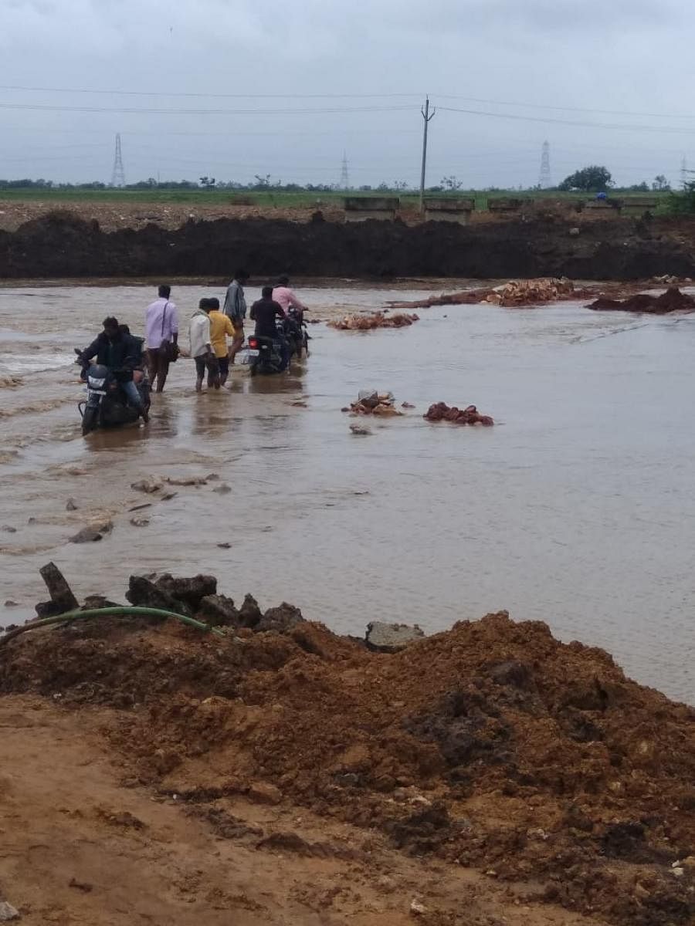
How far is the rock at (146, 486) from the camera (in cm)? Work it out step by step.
Opposite edges: (130, 486), (163, 486)
True span ≈ 32.8 cm
Span in pixels = 163 - 130 = 33 px
Focal length ≈ 1240 px
Distance from the camera = focal length · true span / span in pixels = 1240 · 32.8 / 33 = 1232.5 cm
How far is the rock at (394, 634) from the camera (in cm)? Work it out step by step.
Opposite edges: (364, 631), (424, 637)
True span ≈ 36.6 cm
Span in pixels = √((424 - 364)² + (637 - 631)²) = 60 px
Distance from the camera = focal length · true span / span in pixels = 1240 · 36.6 / 60 = 756.4 cm
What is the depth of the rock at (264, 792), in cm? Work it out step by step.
Opposite edges: (247, 791), (282, 795)
True span ≈ 14.8 cm
Span in pixels = √((282 - 247)² + (795 - 791)²) = 35 px
Distance from the camera = focal length · true span / span in pixels = 1240 · 14.8 / 35 = 524.3 cm
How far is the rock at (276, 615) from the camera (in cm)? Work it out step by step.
Opposite edges: (256, 629), (300, 610)
True span ≈ 27.9 cm
Span in pixels = √((300 - 256)² + (629 - 610)²) = 48 px
Distance from the camera = focal length · true span / span in pixels = 1240 · 27.9 / 48 = 720.8 cm
